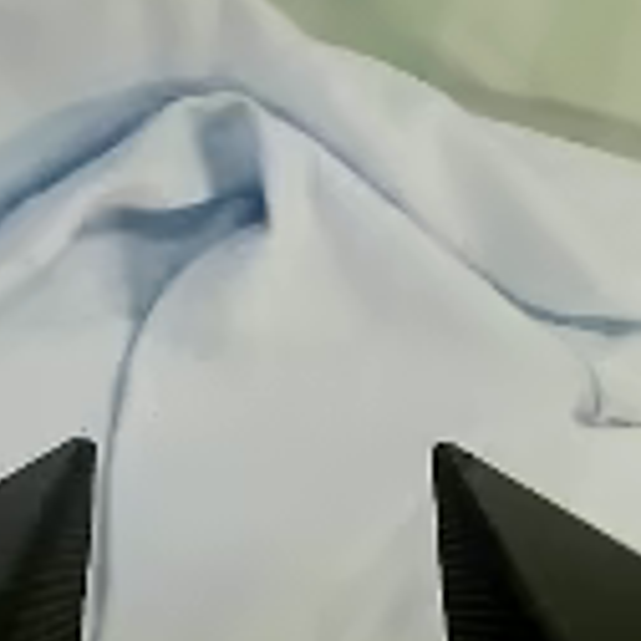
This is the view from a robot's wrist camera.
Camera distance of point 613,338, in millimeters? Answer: It's roughly 395 mm from the lens.
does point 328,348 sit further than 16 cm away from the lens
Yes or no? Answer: yes
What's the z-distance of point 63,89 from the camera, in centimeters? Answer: Maybe 23.5 cm.
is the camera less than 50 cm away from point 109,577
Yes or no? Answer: yes
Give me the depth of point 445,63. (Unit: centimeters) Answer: 29.9 cm from the camera.
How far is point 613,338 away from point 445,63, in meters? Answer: 0.134 m or so.
